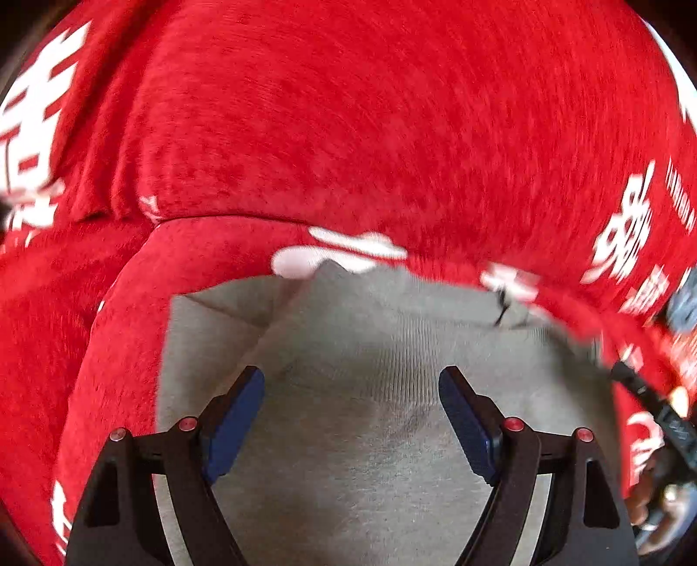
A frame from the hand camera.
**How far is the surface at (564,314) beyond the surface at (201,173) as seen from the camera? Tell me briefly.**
Just about 4.7 inches.

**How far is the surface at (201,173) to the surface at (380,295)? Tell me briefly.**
Estimated: 7.2 inches.

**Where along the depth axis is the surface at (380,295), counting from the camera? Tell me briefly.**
8.5 inches.

